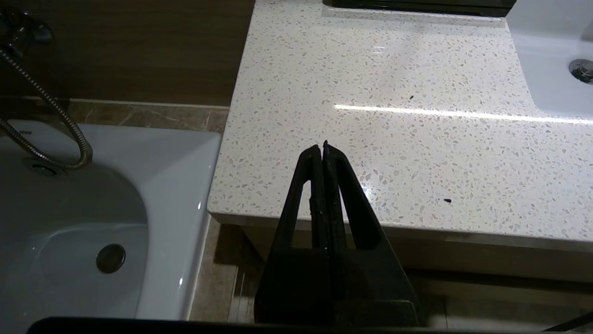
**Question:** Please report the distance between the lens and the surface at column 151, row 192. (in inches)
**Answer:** 20.7 inches

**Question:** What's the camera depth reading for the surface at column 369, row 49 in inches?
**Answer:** 13.7 inches

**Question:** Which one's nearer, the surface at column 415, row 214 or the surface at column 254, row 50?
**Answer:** the surface at column 415, row 214

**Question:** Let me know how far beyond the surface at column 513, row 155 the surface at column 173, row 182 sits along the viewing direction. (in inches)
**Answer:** 9.8 inches

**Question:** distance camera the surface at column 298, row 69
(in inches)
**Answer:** 13.2 inches

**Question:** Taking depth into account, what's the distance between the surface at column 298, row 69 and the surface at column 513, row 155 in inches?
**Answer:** 9.2 inches

